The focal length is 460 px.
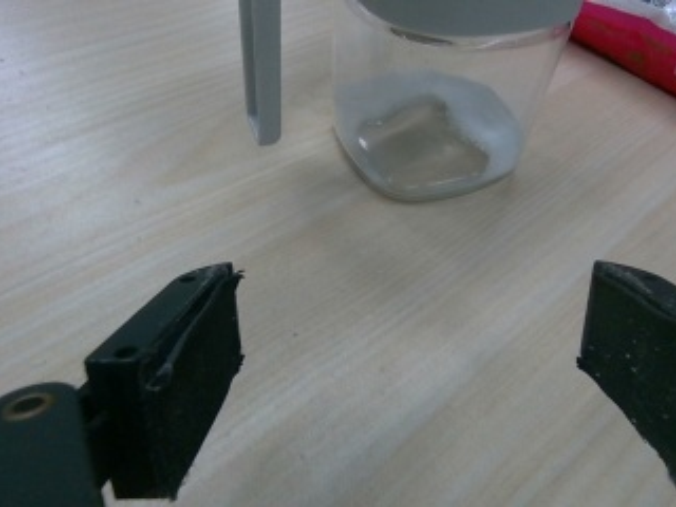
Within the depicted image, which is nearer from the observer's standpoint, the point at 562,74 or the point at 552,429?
the point at 552,429

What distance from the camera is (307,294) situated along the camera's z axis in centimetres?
15.4

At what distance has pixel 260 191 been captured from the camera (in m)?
0.185

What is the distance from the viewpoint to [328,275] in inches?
6.26

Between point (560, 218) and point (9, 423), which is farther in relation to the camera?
point (560, 218)

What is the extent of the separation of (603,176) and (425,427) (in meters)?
0.144

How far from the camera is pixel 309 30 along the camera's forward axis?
0.276 metres

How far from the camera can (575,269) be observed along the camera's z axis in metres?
0.162

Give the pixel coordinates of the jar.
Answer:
(425, 117)

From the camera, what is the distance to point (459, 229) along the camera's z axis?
0.174m

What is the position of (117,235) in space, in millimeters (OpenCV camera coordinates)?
(-78, -6, 169)

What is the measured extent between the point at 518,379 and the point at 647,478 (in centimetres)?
4.1

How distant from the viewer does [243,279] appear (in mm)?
157

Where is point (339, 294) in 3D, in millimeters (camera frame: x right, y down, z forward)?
(1, 14, 154)

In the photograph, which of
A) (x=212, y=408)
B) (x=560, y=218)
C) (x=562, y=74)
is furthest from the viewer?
(x=562, y=74)

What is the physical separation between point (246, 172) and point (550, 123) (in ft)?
0.492

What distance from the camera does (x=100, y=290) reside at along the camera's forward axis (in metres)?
0.154

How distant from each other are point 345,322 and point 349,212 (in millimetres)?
49
